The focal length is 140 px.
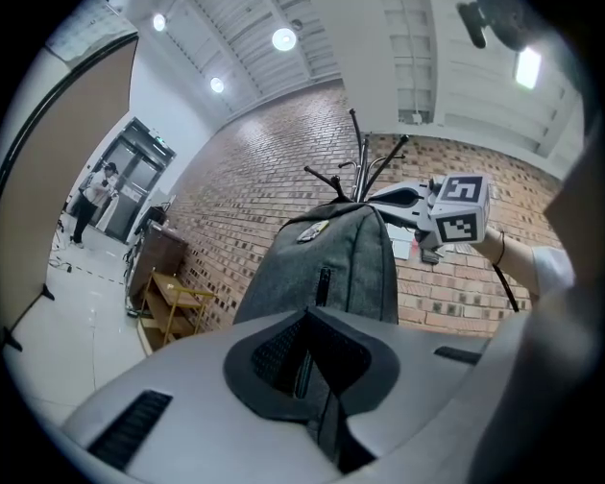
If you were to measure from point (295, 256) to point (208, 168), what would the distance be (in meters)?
2.857

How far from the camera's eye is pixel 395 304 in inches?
6.07

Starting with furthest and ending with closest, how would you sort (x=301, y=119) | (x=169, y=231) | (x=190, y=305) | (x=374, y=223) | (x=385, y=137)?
(x=301, y=119) > (x=169, y=231) > (x=385, y=137) > (x=190, y=305) > (x=374, y=223)

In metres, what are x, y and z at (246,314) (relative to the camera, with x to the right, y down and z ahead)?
(-0.088, 0.113, 0.205)

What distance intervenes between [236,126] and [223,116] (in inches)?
54.66

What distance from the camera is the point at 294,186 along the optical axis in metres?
1.096

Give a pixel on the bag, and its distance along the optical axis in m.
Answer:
(331, 264), 0.190 m

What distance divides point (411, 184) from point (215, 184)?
2127mm

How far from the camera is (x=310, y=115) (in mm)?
1571

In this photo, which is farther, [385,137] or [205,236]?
[205,236]

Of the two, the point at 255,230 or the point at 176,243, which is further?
the point at 176,243

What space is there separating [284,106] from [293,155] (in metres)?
2.021

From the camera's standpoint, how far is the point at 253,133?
200.6 cm

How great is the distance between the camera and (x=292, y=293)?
0.614ft

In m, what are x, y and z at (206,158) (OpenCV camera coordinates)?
(-2.029, -1.752, 2.491)

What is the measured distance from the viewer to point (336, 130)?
4.007 feet

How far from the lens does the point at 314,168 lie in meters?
1.097

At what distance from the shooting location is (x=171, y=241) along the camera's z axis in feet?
3.696
